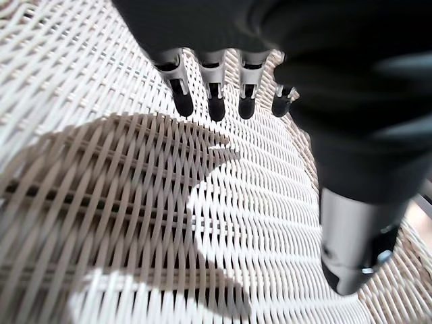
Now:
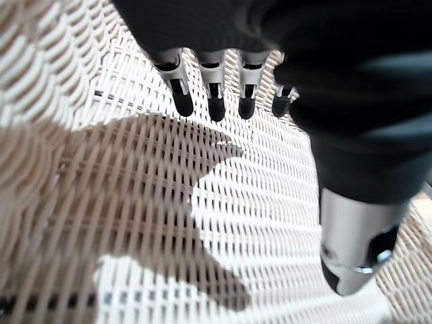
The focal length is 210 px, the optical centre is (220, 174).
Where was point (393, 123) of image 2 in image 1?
on the gripper
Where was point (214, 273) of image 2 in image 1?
[155, 200]
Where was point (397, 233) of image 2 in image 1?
on the gripper
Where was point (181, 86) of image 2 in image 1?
on the gripper
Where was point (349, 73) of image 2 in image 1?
on the gripper
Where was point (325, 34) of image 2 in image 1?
on the gripper
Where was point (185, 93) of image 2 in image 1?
on the gripper
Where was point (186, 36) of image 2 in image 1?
on the gripper
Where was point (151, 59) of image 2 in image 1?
on the gripper
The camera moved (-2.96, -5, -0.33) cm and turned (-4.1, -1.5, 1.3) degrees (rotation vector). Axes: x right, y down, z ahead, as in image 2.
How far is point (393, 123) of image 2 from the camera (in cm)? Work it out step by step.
Match in image 1: it moves with the camera, so can't triangulate
Depth ≈ 4.7 cm
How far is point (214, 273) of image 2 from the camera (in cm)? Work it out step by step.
Match in image 1: (155, 200)
Lens distortion: small
Corrected for the turn = (155, 200) rotated by (4.1, 1.5, -1.3) degrees = (162, 186)
Disparity in y = 186 - 273 = -87 px
Pixels from centre = 186 - 174 = 12 px
Depth = (focal length · move down - pixels from centre · move ahead) / disparity = (210 · (-5) - 12 · (-0.33)) / (-87) = (-1050 - (-3.96)) / (-87) = -1046.04 / (-87) = 12.0 cm
